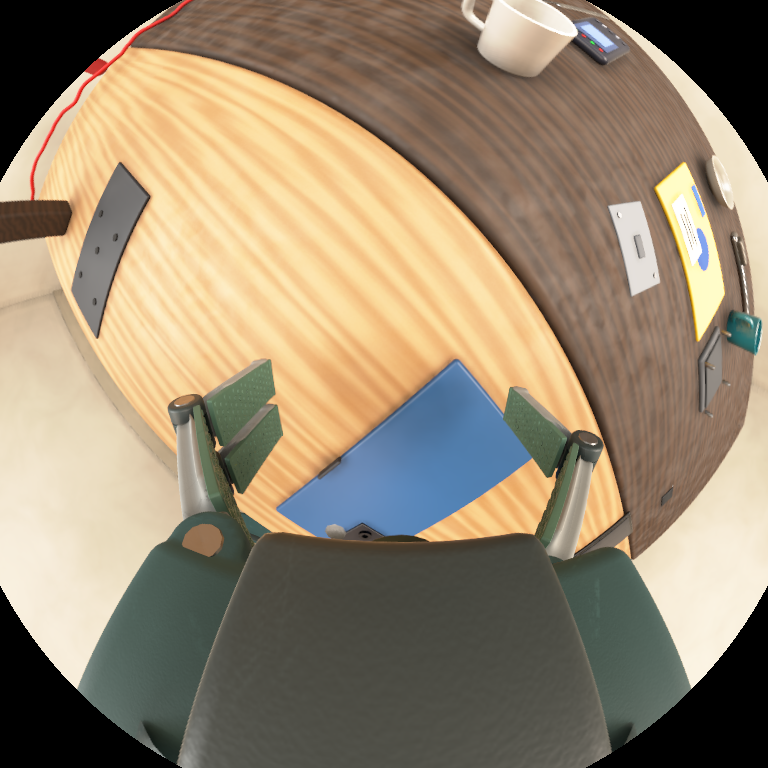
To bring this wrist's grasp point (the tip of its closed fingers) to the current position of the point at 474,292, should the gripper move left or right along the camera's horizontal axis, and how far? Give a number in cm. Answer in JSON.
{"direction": "right", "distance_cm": 6.8}

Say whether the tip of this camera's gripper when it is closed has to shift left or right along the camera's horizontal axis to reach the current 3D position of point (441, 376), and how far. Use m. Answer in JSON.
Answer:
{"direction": "right", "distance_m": 0.042}

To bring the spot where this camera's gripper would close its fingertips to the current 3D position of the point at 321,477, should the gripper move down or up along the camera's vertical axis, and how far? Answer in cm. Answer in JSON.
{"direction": "down", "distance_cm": 8.1}

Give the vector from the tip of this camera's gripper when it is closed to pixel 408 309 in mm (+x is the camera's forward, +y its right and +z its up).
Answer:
(27, 14, 72)

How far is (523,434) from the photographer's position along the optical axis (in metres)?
0.15

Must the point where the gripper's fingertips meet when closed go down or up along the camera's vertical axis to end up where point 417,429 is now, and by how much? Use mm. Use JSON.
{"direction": "down", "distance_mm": 29}

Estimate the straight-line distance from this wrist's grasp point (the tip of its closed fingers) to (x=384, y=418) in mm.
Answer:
66

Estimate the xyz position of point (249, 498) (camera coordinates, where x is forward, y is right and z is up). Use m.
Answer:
(0.289, -0.177, -0.150)

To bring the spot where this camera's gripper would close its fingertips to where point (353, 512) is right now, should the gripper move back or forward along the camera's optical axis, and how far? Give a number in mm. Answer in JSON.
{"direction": "forward", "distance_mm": 101}

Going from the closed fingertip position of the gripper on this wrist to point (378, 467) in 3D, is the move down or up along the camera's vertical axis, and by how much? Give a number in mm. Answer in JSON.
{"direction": "down", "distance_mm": 70}

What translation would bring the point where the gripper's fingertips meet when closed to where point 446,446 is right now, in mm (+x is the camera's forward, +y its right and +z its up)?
(64, 54, -47)

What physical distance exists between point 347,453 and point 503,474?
6.63 inches

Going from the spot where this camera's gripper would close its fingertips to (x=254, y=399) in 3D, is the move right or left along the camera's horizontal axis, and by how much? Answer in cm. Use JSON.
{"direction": "left", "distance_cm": 8.3}

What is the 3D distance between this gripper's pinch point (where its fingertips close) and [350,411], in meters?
0.07

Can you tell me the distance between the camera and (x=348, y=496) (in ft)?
0.87

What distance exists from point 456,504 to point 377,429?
0.14m

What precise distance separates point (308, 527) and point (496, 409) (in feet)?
0.87

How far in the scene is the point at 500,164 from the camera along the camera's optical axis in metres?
0.15

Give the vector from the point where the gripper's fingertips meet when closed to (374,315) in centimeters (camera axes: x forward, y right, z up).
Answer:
(2.9, -1.3, 6.7)

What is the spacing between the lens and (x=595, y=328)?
0.20 m
